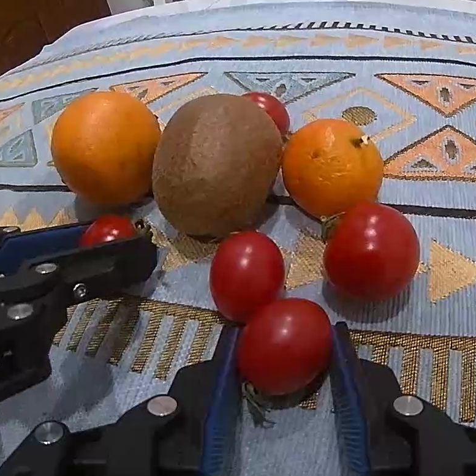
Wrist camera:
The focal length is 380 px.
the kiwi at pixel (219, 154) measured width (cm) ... 4.8
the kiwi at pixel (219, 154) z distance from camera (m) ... 0.132
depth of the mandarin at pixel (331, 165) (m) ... 0.133
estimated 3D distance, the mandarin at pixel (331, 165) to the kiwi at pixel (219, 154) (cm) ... 4.0
